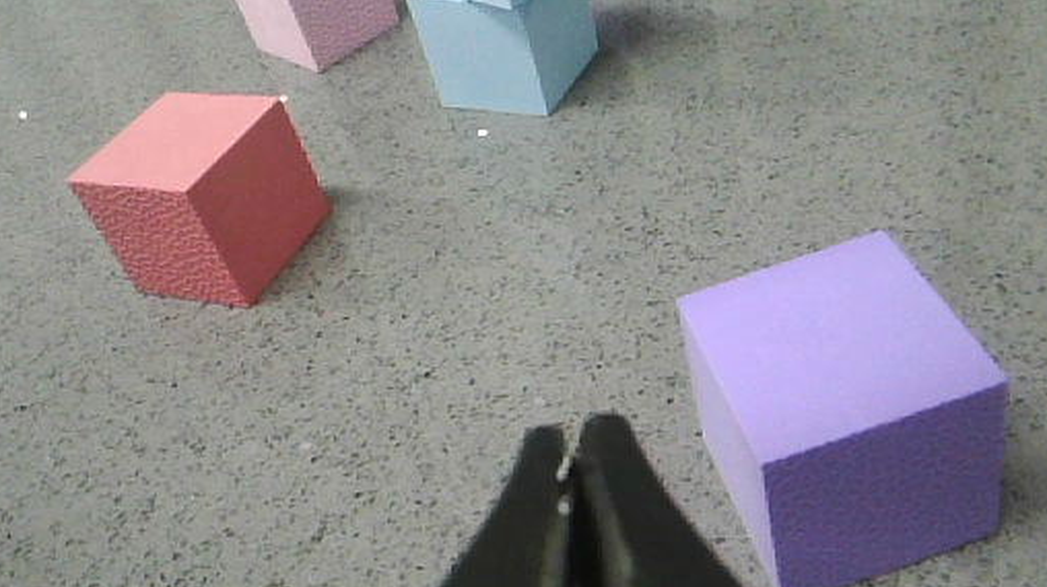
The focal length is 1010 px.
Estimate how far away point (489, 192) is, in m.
0.43
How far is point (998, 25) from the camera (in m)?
0.45
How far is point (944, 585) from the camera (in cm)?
26.2
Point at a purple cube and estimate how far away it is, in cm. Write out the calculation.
Pixel: (852, 404)
Endpoints: (802, 257), (909, 562)
Size in the image = sqrt((909 - 802)^2 + (562 - 257)^2) = 323 px
Real size ≈ 8.3 cm
Depth = focal length * real size / size in the image = 1010 * 8.3 / 323 = 26.0 cm
